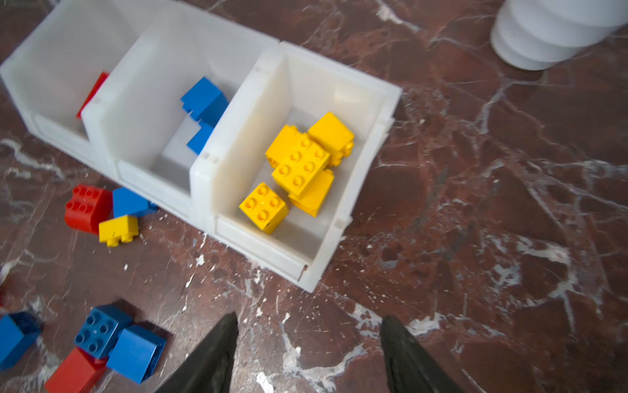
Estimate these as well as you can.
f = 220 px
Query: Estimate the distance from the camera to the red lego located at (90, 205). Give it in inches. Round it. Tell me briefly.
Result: 10 inches.
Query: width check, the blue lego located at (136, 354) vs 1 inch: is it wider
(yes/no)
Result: Yes
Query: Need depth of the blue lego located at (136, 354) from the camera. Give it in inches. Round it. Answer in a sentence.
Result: It's roughly 8 inches from the lens.
